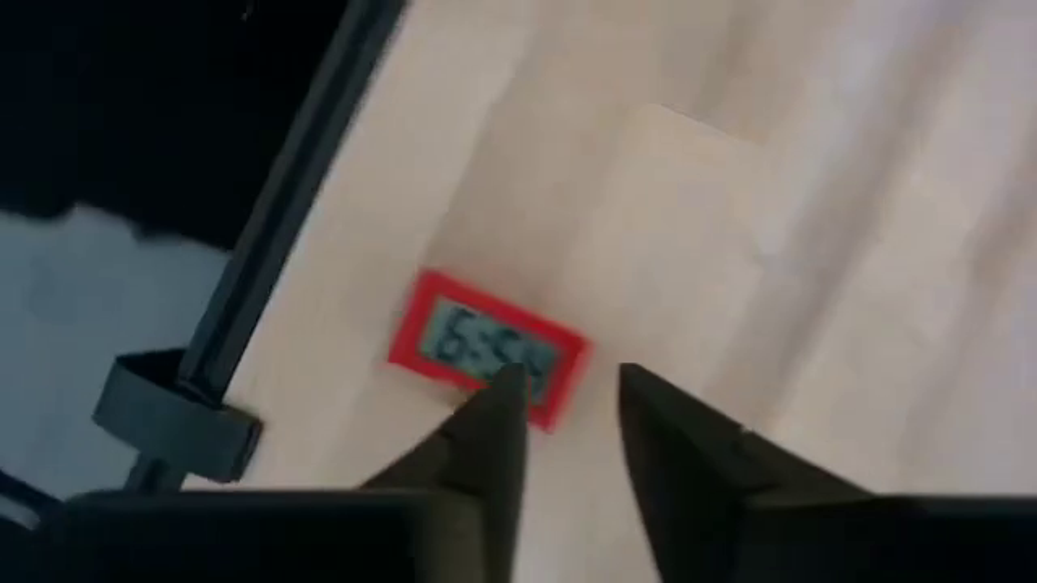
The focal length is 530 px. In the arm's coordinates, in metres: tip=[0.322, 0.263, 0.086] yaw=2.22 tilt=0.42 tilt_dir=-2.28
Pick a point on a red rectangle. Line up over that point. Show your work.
Red rectangle: at (486, 352)
Where the gripper would land: (571, 359)
Offset right in the picture ≈ -0.027 m
Offset up in the picture ≈ 0.002 m
Picture right, in the arm's axes = (cos(yaw), sin(yaw)) = (cos(2.22), sin(2.22)) = (-0.605, 0.797)
Picture up, in the arm's axes = (-sin(yaw), cos(yaw)) = (-0.797, -0.605)
Move = offset right × picture right + offset up × picture up = -0.027 × (-0.605, 0.797) + 0.002 × (-0.797, -0.605) = (0.015, -0.023) m
Target = tip + move = (0.322, 0.263) + (0.015, -0.023) = (0.337, 0.240) m
Length of the move = √(0.015² + (-0.023)²) = 0.027 m
Lined up already (within 0.02 m)? 0.027 ≥ 0.02, so no
